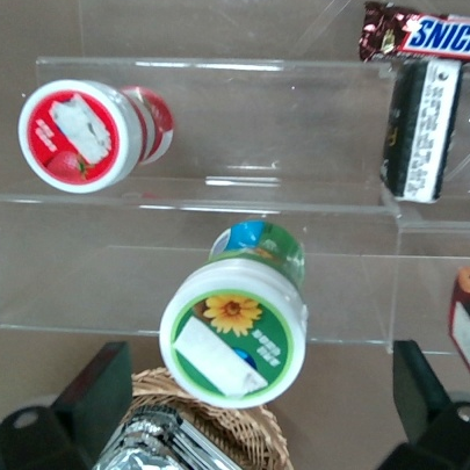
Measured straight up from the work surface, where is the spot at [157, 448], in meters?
It's 0.091 metres up.
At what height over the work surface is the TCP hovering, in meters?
I'd estimate 0.240 metres.
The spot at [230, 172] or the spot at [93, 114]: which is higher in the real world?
It's the spot at [93, 114].
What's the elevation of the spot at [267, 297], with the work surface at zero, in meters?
It's 0.232 metres up.
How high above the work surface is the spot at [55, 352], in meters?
Its height is 0.000 metres.
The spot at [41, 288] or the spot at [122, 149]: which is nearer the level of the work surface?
It's the spot at [41, 288].
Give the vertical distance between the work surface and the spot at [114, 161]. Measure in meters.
It's 0.170 metres up.
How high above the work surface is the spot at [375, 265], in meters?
Its height is 0.120 metres.
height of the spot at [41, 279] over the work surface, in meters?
Its height is 0.135 metres.
